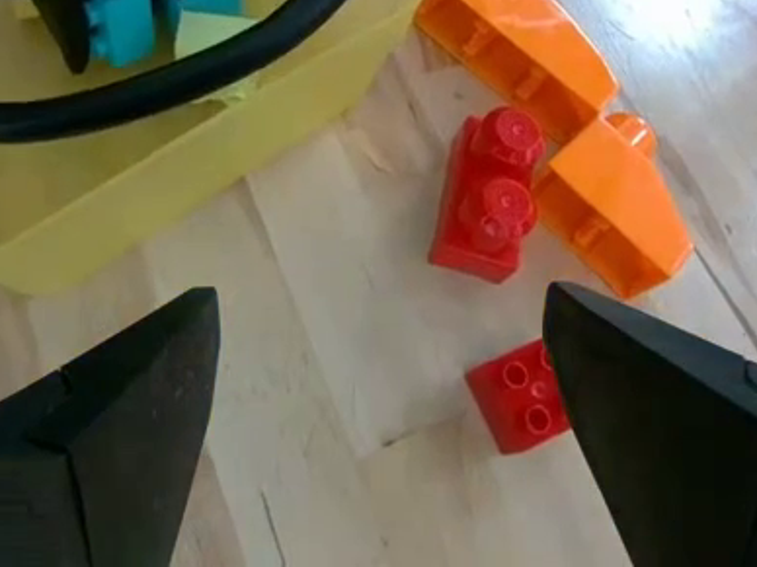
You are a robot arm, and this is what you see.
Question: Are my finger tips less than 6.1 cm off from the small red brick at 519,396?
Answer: no

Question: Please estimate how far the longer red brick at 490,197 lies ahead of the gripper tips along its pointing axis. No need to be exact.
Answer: about 12 cm

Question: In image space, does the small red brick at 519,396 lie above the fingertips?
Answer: no

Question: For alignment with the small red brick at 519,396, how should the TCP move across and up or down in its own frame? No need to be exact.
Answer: right by 5 cm, then down by 8 cm

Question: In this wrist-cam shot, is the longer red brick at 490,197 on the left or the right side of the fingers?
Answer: right

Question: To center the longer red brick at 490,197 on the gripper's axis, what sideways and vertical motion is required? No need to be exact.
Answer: right by 4 cm, then down by 2 cm

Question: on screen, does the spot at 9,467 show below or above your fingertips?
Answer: below

